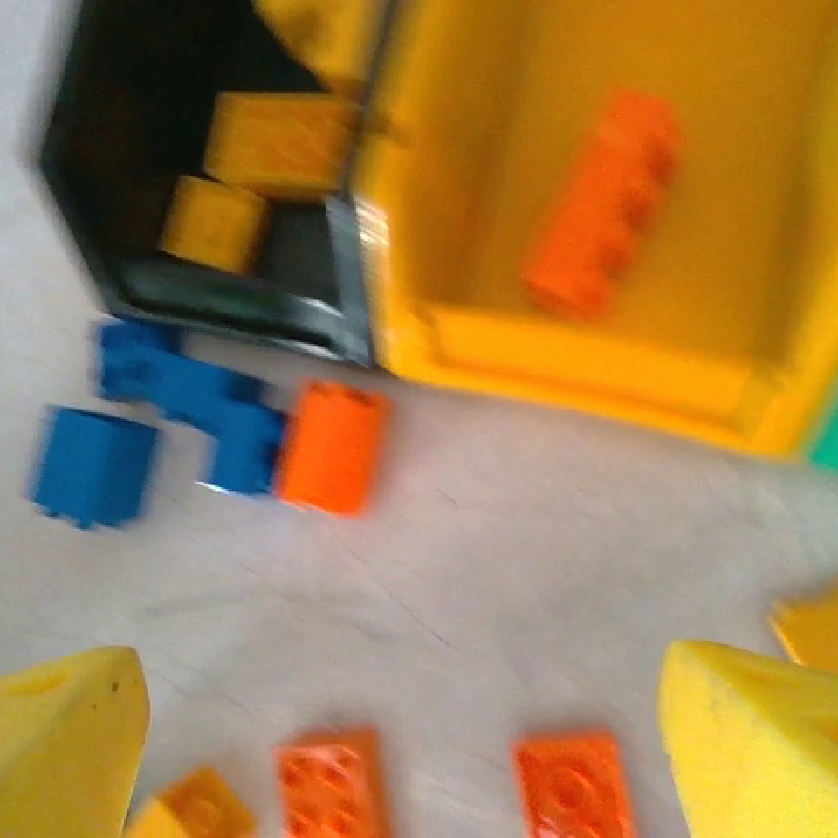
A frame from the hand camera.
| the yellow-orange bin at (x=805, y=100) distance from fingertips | 223 mm |
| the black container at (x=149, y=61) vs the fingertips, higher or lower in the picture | higher |
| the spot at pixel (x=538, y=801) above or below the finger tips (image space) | below |
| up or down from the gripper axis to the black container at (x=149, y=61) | up |
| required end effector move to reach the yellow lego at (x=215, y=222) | left 70 mm, up 24 mm, forward 206 mm |
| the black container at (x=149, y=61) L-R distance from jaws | left 90 mm |
